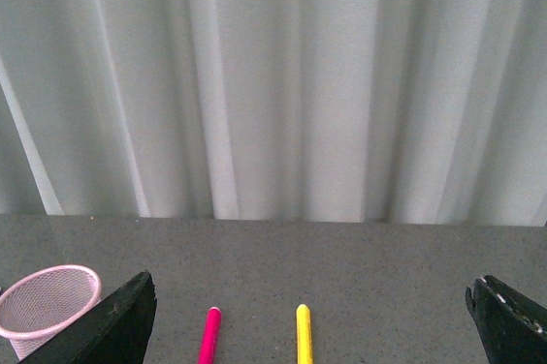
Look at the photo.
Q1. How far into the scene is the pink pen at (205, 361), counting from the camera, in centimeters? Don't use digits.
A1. thirty-nine centimetres

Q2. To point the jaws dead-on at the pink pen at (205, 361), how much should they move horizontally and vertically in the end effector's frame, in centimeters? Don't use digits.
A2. eight centimetres left; twenty-seven centimetres down

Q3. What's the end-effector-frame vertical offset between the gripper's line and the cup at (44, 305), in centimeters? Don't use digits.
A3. twenty-one centimetres down

